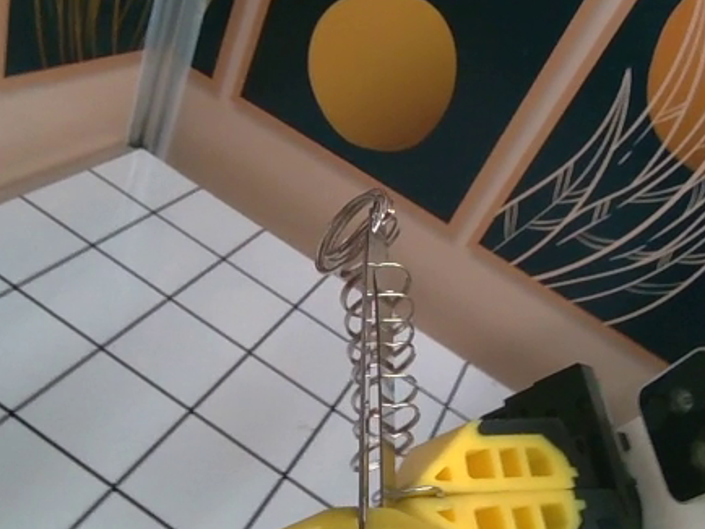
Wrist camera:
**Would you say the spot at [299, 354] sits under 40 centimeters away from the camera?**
no

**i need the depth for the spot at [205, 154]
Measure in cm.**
Looks like 88.3 centimeters.

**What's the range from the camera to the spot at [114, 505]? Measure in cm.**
It's 46.5 centimeters away.

